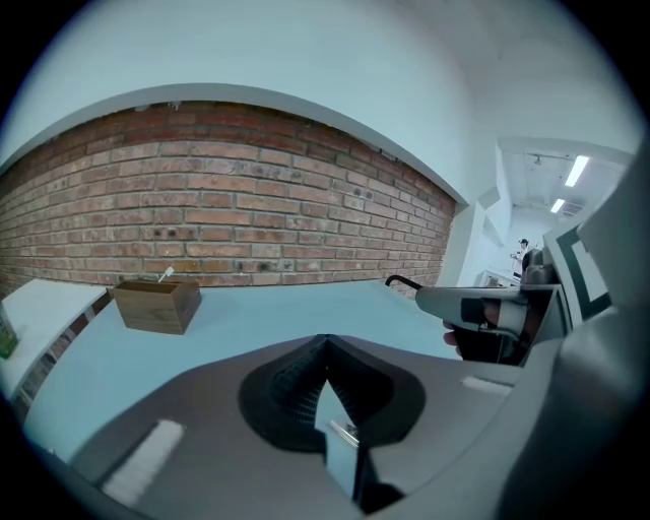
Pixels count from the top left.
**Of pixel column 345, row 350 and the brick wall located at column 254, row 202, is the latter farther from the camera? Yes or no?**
Yes.

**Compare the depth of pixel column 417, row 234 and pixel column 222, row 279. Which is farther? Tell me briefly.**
Pixel column 417, row 234 is deeper.

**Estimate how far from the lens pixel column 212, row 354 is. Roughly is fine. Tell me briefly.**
The camera is 26 centimetres from pixel column 212, row 354.

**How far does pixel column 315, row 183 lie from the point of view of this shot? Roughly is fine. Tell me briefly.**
Its depth is about 56 centimetres.

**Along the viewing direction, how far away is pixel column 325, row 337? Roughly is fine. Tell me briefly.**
Roughly 10 centimetres.

